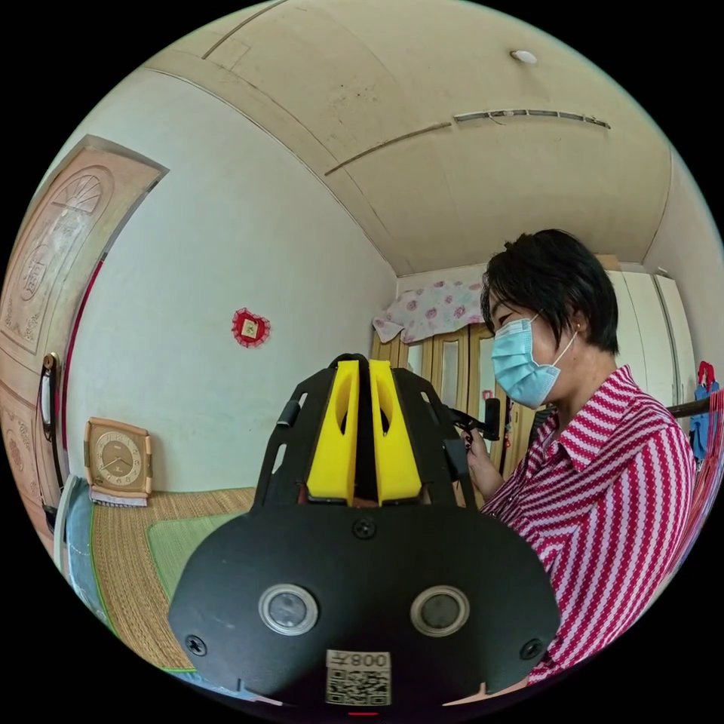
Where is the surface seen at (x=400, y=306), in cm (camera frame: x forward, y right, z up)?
(327.4, 55.1, 101.6)

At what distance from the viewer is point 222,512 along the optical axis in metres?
1.131

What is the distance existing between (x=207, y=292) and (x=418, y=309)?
270.1cm

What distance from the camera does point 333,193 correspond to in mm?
2416

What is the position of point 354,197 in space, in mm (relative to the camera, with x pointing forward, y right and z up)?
(2477, -156, 2491)

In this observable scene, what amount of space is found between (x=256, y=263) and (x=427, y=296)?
238.4cm

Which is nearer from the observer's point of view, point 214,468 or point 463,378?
point 214,468

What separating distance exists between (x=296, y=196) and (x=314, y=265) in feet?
3.032

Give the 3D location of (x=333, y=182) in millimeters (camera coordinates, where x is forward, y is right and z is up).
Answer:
(2222, -440, 2590)

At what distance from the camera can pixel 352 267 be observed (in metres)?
2.941

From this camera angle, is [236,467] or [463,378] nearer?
[236,467]

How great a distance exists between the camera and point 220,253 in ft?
4.480

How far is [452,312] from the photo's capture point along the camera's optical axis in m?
2.696

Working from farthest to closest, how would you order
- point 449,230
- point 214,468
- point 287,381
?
1. point 449,230
2. point 287,381
3. point 214,468

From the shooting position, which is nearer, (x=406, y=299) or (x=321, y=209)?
(x=321, y=209)

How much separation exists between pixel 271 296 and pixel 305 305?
437mm

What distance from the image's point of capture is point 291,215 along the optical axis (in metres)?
1.934

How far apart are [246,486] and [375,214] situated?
12.643 feet

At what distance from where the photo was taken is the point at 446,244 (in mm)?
3137

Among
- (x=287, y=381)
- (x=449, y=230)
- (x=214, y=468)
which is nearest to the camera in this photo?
(x=214, y=468)

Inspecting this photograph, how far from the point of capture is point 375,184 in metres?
2.216

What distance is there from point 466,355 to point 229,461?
290.8cm

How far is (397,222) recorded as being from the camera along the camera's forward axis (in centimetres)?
286.6
